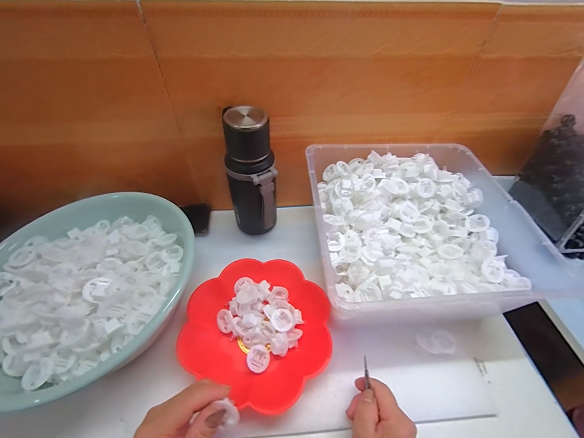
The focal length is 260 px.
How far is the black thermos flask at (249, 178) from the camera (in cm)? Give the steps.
Edges: (240, 105), (261, 234)
True span: about 21.7 cm
Span in the image = sqrt((261 - 240)^2 + (234 - 105)^2) = 131 px
Depth = focal length * true span / span in the image = 260 * 21.7 / 131 = 43.1 cm
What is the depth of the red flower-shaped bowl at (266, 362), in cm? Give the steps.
Edges: (255, 259), (255, 411)
True span: about 22.1 cm
Span in the image = 411 - 259 = 152 px
Depth = focal length * true span / span in the image = 260 * 22.1 / 152 = 37.8 cm
